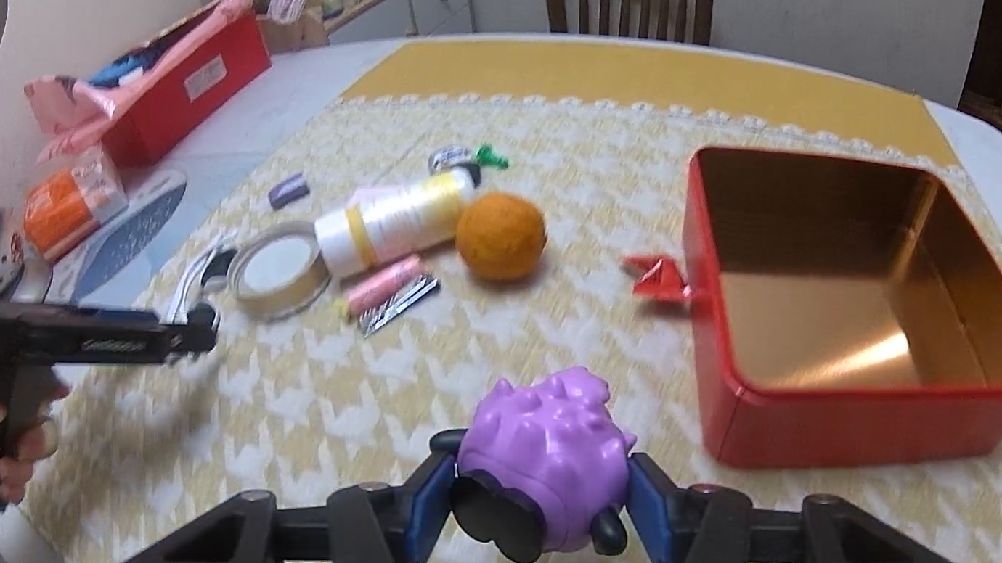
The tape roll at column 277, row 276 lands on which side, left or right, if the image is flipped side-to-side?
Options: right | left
right
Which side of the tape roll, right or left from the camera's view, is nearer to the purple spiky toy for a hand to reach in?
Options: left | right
right
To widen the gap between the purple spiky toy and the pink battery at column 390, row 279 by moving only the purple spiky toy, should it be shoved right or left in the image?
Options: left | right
right
